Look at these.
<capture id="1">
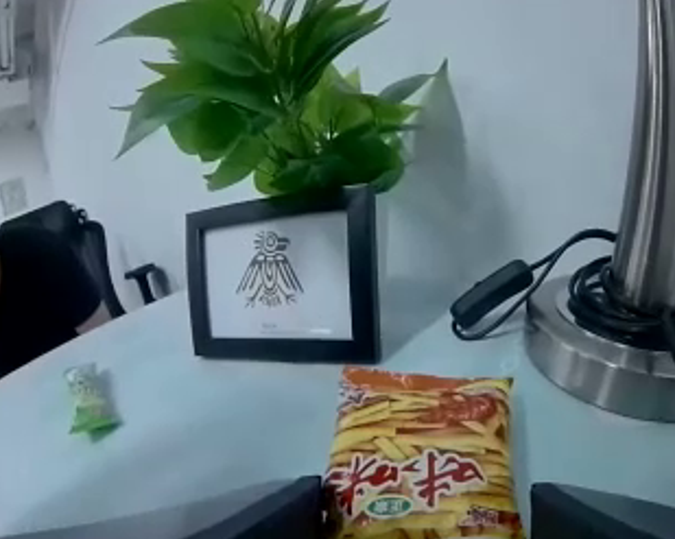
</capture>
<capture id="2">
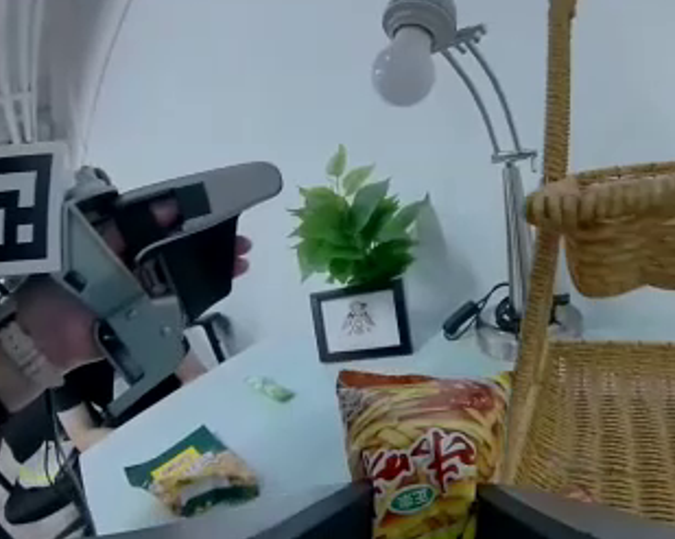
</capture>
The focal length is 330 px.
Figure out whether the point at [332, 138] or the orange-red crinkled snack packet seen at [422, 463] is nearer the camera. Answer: The orange-red crinkled snack packet seen at [422, 463].
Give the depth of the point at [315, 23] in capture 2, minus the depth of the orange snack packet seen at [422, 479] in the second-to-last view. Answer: 50.1 cm.
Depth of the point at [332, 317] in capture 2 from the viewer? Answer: 51.3 cm.
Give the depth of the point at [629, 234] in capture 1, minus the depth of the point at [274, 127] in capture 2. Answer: -63.9 cm.
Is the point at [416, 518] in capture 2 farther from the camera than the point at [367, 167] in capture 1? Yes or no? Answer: No.
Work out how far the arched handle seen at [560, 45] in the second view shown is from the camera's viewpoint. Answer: 10.3 cm.
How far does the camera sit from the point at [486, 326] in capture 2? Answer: 41.3 cm.
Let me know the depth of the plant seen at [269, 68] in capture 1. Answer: 17.9 cm.
